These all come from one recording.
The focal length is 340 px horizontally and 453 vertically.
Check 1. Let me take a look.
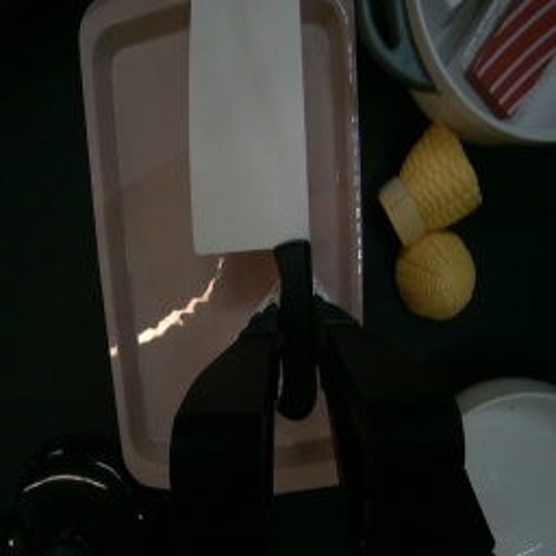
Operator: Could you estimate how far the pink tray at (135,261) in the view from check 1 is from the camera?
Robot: The pink tray at (135,261) in the view from check 1 lies at roughly 19.7 cm from the camera.
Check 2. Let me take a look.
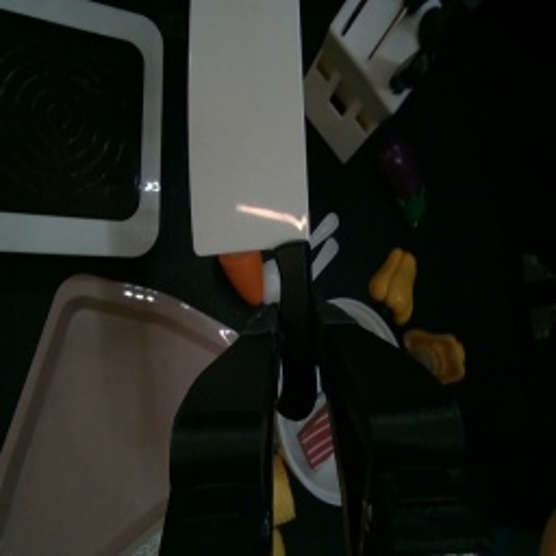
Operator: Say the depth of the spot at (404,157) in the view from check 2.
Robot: The camera is separated from the spot at (404,157) in the view from check 2 by 35.0 cm.
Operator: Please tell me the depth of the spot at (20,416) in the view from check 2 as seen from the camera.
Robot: The estimated depth of the spot at (20,416) in the view from check 2 from the camera is 21.6 cm.
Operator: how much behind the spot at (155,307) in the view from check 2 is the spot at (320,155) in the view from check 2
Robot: The front-to-back separation from the spot at (155,307) in the view from check 2 back to the spot at (320,155) in the view from check 2 is 9.5 cm.
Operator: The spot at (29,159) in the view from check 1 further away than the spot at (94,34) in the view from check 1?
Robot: Yes
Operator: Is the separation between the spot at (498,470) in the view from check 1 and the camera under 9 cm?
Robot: No
